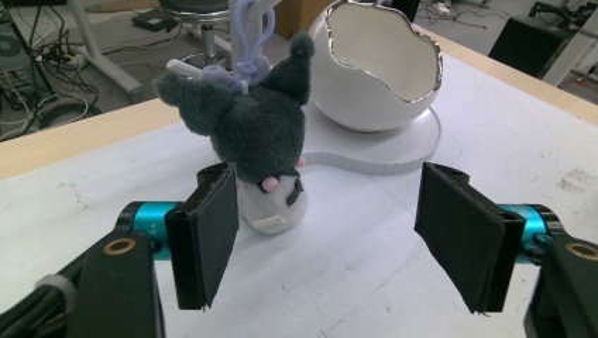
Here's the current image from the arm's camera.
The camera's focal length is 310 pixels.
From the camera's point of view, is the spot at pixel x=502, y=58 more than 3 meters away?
no
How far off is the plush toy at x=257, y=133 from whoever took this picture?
about 0.177 meters
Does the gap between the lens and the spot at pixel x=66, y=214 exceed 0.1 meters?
yes
